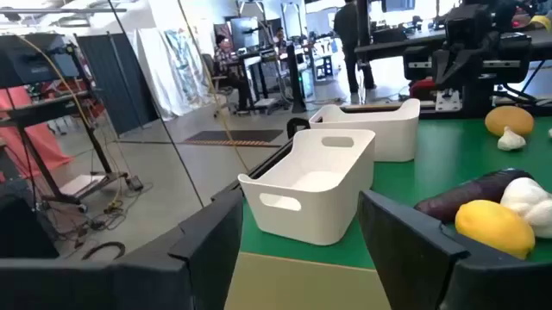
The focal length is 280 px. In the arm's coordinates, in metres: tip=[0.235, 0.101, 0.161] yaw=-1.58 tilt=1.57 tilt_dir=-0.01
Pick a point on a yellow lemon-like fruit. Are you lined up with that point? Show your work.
Yellow lemon-like fruit: pixel (487, 222)
Where the gripper would land, going straight down: below the image
Offset right in the image: about 0.169 m
Offset up in the image: about 0.133 m
Image right, in the arm's axes = (cos(yaw), sin(yaw)) = (cos(-1.58), sin(-1.58)) = (-0.009, -1.000)
Image up, in the arm's axes = (-sin(yaw), cos(yaw)) = (1.000, -0.009)
Move = offset right * image right + offset up * image up = 0.169 * (-0.009, -1.000) + 0.133 * (1.000, -0.009) = (0.131, -0.170) m
Goal = tip + move = (0.235, 0.101) + (0.131, -0.170) = (0.366, -0.069) m
Length of the move = sqrt(0.131^2 + (-0.170)^2) = 0.215 m
Lined up (within 0.02 m)? 0.215 >= 0.02, so no
